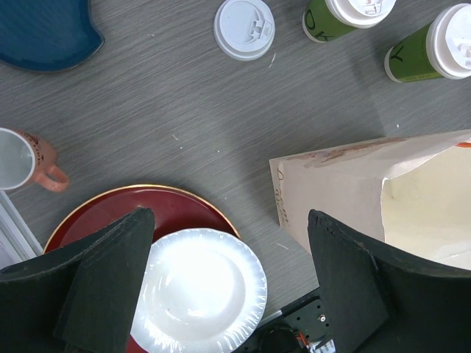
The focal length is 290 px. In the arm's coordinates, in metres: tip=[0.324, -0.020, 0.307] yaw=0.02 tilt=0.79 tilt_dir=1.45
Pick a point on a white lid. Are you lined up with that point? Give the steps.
White lid: pixel (244, 22)
Spot straight below the gripper: (203, 171)
Error right in the picture ≈ 0.057 m
Error up in the picture ≈ 0.213 m
Picture right, in the arm's axes = (cos(yaw), sin(yaw)) = (cos(0.02), sin(0.02)) = (1.000, 0.020)
Picture up, in the arm's axes = (-sin(yaw), cos(yaw)) = (-0.020, 1.000)
Move = error right × picture right + error up × picture up = 0.057 × (1.000, 0.020) + 0.213 × (-0.020, 1.000) = (0.053, 0.214) m
New position = tip + move = (0.324, -0.020) + (0.053, 0.214) = (0.377, 0.194) m
Distance to move = √(0.053² + 0.214²) = 0.220 m
Lined up (within 0.02 m)? 0.220 ≥ 0.02, so no
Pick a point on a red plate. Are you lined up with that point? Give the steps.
Red plate: pixel (179, 209)
Spot straight below the gripper: (203, 171)
Error right in the picture ≈ -0.037 m
Error up in the picture ≈ -0.056 m
Picture right, in the arm's axes = (cos(yaw), sin(yaw)) = (cos(0.02), sin(0.02)) = (1.000, 0.020)
Picture up, in the arm's axes = (-sin(yaw), cos(yaw)) = (-0.020, 1.000)
Move = error right × picture right + error up × picture up = -0.037 × (1.000, 0.020) + (-0.056) × (-0.020, 1.000) = (-0.036, -0.057) m
New position = tip + move = (0.324, -0.020) + (-0.036, -0.057) = (0.288, -0.077) m
Distance to move = √((-0.036)² + (-0.057)²) = 0.067 m
Lined up (within 0.02 m)? 0.067 ≥ 0.02, so no
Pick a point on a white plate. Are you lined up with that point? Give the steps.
White plate: pixel (202, 303)
Spot straight below the gripper: (203, 171)
Error right in the picture ≈ -0.004 m
Error up in the picture ≈ -0.202 m
Picture right, in the arm's axes = (cos(yaw), sin(yaw)) = (cos(0.02), sin(0.02)) = (1.000, 0.020)
Picture up, in the arm's axes = (-sin(yaw), cos(yaw)) = (-0.020, 1.000)
Move = error right × picture right + error up × picture up = -0.004 × (1.000, 0.020) + (-0.202) × (-0.020, 1.000) = (0.000, -0.202) m
New position = tip + move = (0.324, -0.020) + (0.000, -0.202) = (0.324, -0.222) m
Distance to move = √(0.000² + (-0.202)²) = 0.202 m
Lined up (within 0.02 m)? 0.202 ≥ 0.02, so no
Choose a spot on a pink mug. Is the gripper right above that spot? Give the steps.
Pink mug: pixel (20, 165)
Spot straight below the gripper: (203, 171)
Error right in the picture ≈ -0.239 m
Error up in the picture ≈ 0.011 m
Picture right, in the arm's axes = (cos(yaw), sin(yaw)) = (cos(0.02), sin(0.02)) = (1.000, 0.020)
Picture up, in the arm's axes = (-sin(yaw), cos(yaw)) = (-0.020, 1.000)
Move = error right × picture right + error up × picture up = -0.239 × (1.000, 0.020) + 0.011 × (-0.020, 1.000) = (-0.239, 0.006) m
New position = tip + move = (0.324, -0.020) + (-0.239, 0.006) = (0.085, -0.014) m
Distance to move = √((-0.239)² + 0.006²) = 0.239 m
Lined up (within 0.02 m)? 0.239 ≥ 0.02, so no
